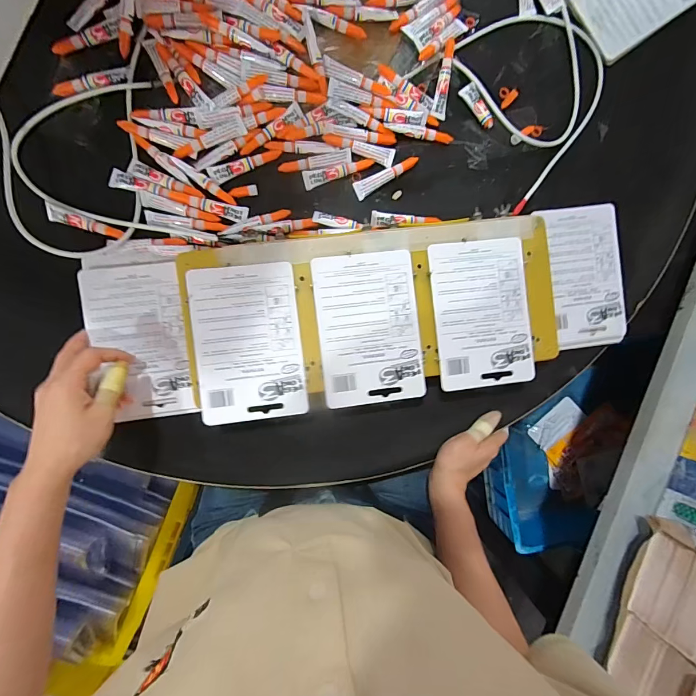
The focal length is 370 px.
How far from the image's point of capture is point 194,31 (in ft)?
1.331

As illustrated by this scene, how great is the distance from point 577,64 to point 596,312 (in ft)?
1.025

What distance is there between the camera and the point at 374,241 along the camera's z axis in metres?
0.404

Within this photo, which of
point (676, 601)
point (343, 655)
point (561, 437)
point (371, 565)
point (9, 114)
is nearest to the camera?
point (343, 655)

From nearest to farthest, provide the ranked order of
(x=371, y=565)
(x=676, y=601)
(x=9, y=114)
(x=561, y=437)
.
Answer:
(x=371, y=565), (x=9, y=114), (x=676, y=601), (x=561, y=437)

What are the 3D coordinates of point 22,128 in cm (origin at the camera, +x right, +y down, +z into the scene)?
(-35.0, -23.6, 39.6)

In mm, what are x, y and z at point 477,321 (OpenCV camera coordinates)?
(147, -30, 418)

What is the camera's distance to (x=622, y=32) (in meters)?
0.465

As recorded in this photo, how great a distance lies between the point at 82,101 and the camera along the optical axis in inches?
16.04

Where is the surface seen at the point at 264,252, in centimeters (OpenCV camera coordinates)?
(-8.9, -10.2, 39.3)

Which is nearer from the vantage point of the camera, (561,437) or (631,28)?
(631,28)

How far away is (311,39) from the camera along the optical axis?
0.410 meters

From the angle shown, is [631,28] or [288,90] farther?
[631,28]

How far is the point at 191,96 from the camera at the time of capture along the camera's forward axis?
0.411 metres

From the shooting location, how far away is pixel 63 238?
15.67 inches

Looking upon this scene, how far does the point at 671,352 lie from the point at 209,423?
0.587 meters

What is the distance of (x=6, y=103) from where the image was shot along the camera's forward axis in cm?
38.9

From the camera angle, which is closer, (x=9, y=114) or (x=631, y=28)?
(x=9, y=114)

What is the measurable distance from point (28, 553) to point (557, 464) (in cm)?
84.9

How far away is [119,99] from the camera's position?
413mm

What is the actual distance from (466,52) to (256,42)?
255mm

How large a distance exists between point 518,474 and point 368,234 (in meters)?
0.638

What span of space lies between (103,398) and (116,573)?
14.62 inches
